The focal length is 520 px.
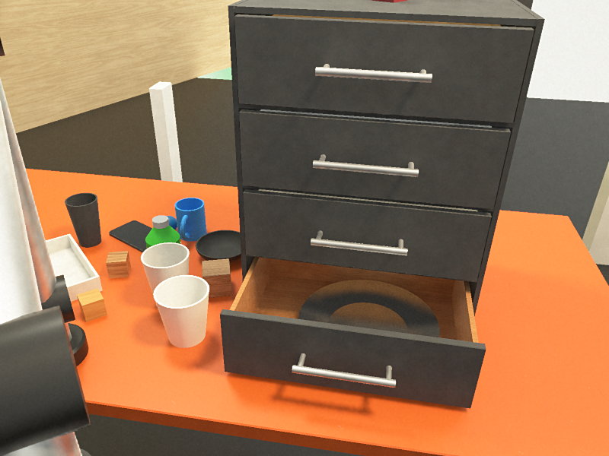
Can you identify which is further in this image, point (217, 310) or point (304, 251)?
point (217, 310)

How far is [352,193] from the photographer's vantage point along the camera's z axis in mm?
784

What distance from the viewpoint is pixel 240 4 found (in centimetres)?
71.0

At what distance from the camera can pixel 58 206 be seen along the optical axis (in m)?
1.31

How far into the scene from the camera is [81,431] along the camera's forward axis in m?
1.63

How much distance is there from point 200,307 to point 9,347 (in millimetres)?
569

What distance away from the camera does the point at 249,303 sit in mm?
895

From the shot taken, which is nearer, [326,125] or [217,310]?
[326,125]

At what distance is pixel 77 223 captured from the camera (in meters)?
1.11

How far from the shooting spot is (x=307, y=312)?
0.92m

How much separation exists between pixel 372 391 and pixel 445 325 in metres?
0.22

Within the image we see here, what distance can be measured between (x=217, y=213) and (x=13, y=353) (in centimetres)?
102.2

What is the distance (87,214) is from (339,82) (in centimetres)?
67.1

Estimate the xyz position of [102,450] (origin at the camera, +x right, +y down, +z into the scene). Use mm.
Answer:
(-618, 681, 1576)

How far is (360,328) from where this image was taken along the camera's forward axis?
2.420ft

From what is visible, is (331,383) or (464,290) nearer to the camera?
(331,383)

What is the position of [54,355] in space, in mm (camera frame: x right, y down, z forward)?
(-136, 69, 280)
